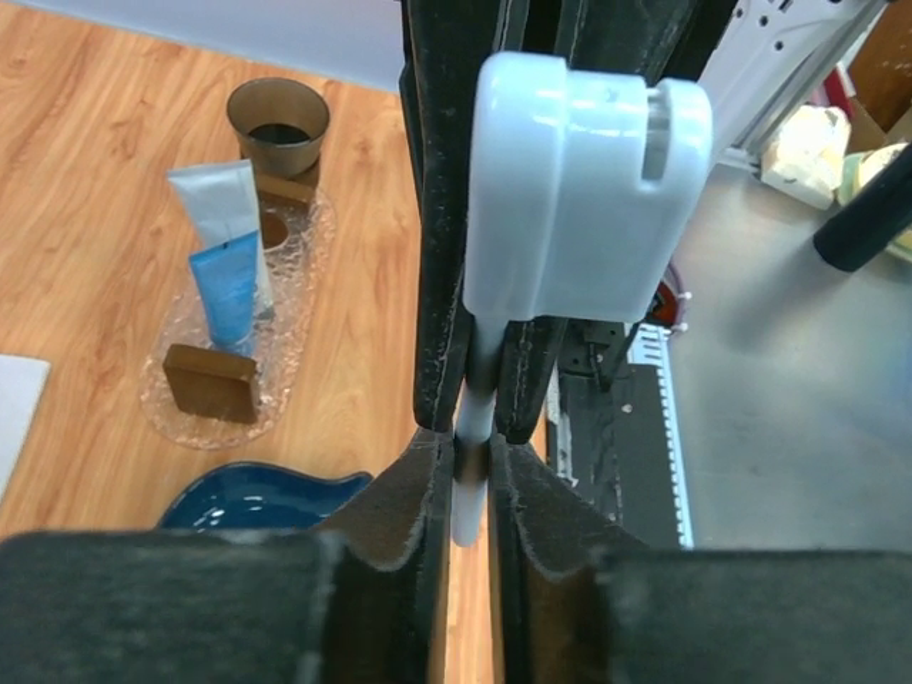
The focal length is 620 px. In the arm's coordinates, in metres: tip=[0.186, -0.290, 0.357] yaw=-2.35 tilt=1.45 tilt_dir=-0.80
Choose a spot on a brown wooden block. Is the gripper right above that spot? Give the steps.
Brown wooden block: at (213, 376)
Going straight down, the gripper lands at: (380, 624)
Gap right in the image ≈ -0.131 m
Gap up in the image ≈ 0.142 m
Image right, in the arm's axes = (cos(yaw), sin(yaw)) = (cos(-2.35), sin(-2.35)) = (-0.703, -0.711)
Image up, in the arm's axes = (-sin(yaw), cos(yaw)) = (0.711, -0.703)
Move = gap right × image right + gap up × image up = -0.131 × (-0.703, -0.711) + 0.142 × (0.711, -0.703) = (0.193, -0.007) m
Goal = tip + move = (0.186, -0.290) + (0.193, -0.007) = (0.379, -0.297) m
Distance to move = √(0.193² + (-0.007)²) = 0.193 m
Lined up (within 0.02 m)? 0.193 ≥ 0.02, so no
